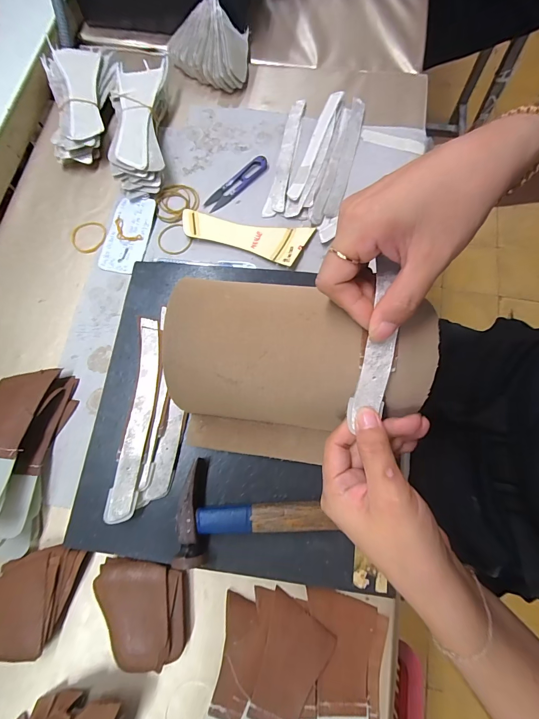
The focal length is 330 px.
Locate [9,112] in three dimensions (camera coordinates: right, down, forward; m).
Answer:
(-0.338, -0.321, 0.422)

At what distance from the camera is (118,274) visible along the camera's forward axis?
15.56 inches

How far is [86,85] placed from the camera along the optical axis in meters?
0.427

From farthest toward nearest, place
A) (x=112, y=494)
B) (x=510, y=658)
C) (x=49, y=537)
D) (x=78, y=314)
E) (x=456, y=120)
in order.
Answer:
1. (x=456, y=120)
2. (x=78, y=314)
3. (x=49, y=537)
4. (x=112, y=494)
5. (x=510, y=658)

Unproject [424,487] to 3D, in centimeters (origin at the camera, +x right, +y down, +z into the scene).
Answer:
(17.5, 14.4, 37.3)

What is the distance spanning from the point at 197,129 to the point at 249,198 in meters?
0.137

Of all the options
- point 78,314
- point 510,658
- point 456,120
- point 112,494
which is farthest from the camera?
point 456,120

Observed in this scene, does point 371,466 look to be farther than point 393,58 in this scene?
No

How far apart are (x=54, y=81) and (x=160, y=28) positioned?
18.8 centimetres

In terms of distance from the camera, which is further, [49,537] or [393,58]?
[393,58]

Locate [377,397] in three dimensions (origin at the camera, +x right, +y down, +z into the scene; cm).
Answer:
(7.4, 2.6, 22.5)

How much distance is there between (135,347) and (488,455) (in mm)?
381

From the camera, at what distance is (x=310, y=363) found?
0.727ft

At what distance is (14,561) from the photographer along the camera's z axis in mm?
306

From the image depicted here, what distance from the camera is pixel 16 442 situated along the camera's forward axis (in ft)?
1.030

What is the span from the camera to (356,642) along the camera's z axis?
0.296m

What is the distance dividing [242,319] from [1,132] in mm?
468

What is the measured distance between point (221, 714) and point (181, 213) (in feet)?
1.679

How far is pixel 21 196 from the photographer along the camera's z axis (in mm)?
427

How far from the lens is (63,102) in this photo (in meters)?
0.426

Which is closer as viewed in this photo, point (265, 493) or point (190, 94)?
point (265, 493)

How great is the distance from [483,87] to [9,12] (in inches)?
53.41

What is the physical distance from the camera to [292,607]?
30.5 cm
